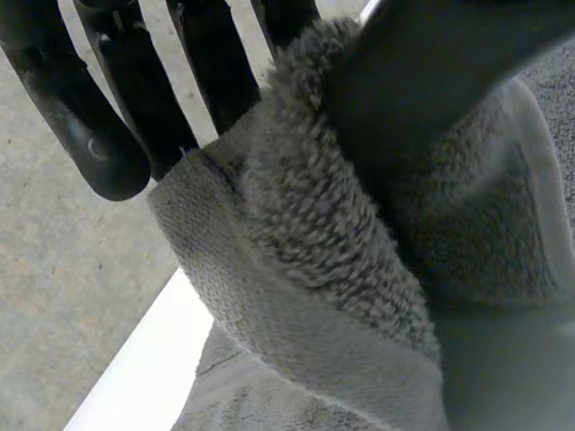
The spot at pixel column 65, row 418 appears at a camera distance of 69.6 centimeters.
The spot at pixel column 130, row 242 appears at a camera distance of 74.0 centimeters.
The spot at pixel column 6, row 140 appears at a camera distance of 67.1 centimeters.
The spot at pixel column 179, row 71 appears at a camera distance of 77.7 centimeters.
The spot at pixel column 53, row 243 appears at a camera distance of 69.5 centimeters.
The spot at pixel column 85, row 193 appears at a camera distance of 71.4 centimeters.
